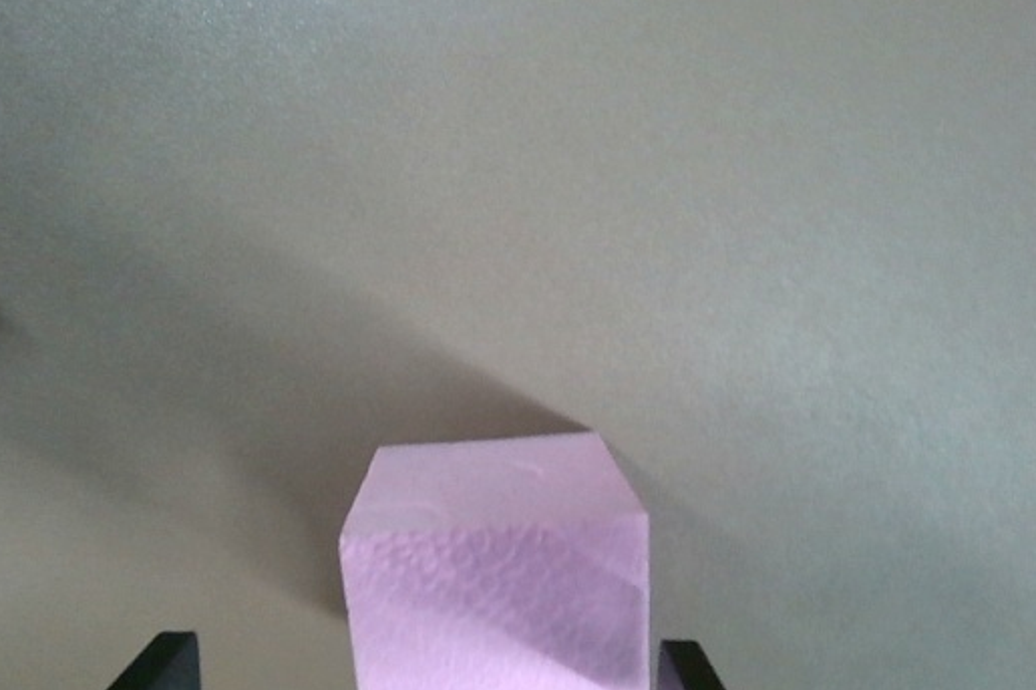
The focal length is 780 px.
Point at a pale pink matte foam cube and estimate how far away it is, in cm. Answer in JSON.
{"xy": [493, 556], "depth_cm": 15.0}
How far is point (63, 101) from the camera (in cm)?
19.5
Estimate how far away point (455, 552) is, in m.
0.150
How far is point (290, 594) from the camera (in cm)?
22.2
